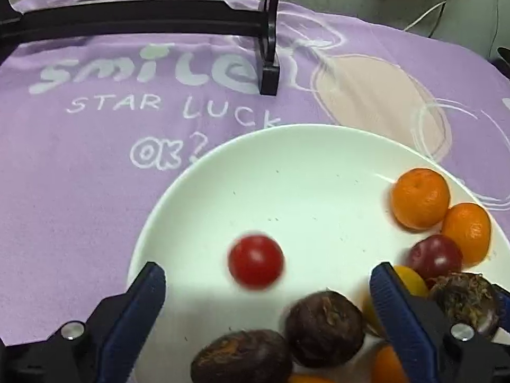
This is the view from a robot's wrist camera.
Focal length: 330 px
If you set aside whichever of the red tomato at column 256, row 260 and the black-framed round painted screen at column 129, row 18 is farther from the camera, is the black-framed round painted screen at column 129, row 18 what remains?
no

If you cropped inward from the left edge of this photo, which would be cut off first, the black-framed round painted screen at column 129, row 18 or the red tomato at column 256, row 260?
the black-framed round painted screen

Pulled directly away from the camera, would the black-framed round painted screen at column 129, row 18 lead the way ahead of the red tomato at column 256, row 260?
yes

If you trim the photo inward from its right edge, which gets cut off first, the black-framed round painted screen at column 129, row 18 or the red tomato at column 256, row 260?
the red tomato

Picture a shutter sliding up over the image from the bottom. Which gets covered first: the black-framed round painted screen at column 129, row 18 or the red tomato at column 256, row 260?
the red tomato

